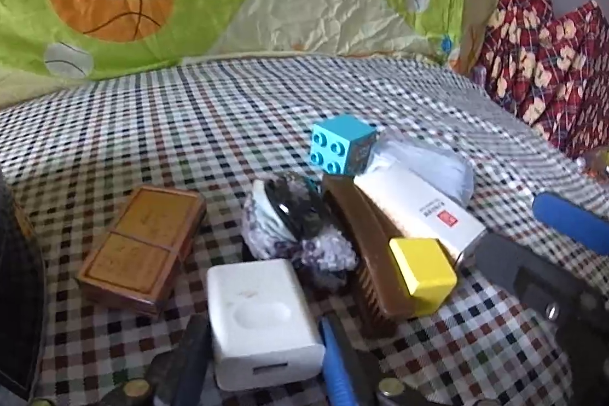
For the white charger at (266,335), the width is 3 cm.
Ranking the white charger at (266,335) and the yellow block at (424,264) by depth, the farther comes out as the yellow block.
